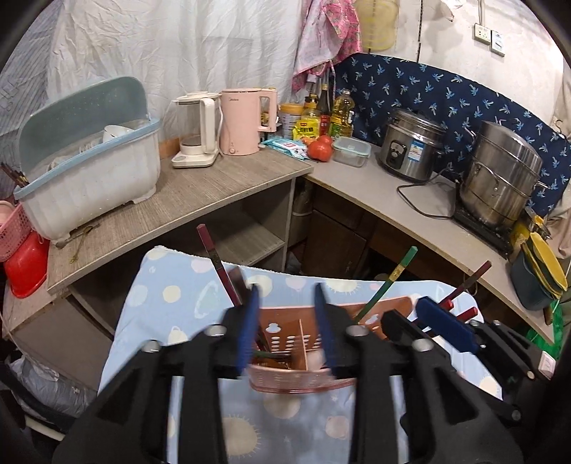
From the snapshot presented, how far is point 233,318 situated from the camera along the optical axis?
89 mm

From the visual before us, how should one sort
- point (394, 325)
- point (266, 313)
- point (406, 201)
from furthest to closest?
point (406, 201)
point (266, 313)
point (394, 325)

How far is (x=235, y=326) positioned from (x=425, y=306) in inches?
5.08

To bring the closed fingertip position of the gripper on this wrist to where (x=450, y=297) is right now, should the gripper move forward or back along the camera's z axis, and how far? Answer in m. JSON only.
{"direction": "forward", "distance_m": 0.049}

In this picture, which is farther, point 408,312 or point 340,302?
point 340,302

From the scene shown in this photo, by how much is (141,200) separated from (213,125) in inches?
11.57

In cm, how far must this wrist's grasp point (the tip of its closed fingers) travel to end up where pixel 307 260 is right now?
99.7

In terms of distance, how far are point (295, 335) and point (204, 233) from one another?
16.1 centimetres

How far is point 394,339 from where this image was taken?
0.355ft

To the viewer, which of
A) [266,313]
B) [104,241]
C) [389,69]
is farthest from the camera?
[389,69]

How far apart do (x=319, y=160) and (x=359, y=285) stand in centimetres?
56.0

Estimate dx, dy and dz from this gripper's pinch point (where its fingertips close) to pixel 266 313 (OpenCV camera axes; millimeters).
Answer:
(-19, 47, 78)

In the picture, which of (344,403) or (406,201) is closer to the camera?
(344,403)

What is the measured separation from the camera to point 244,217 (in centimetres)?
101.6

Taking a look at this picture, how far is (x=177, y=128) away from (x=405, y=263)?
0.810 meters

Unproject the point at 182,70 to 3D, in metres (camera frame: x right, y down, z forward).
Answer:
(-0.350, -0.548, 0.534)

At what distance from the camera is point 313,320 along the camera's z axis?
0.224m

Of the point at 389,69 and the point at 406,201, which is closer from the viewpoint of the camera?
the point at 406,201

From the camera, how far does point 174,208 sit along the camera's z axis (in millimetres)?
456

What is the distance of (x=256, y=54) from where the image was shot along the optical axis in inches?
27.48

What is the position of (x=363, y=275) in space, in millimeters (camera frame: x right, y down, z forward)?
(360, 205, 968)

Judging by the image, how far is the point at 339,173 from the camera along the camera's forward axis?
28.78 inches

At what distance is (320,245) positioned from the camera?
39.00 inches

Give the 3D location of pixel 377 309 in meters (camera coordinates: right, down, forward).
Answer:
(0.103, 0.088, 0.223)

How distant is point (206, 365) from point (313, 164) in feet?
2.582

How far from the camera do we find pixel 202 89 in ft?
2.091

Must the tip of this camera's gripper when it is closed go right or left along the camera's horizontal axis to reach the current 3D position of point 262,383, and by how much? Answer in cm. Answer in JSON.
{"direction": "left", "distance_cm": 2.9}
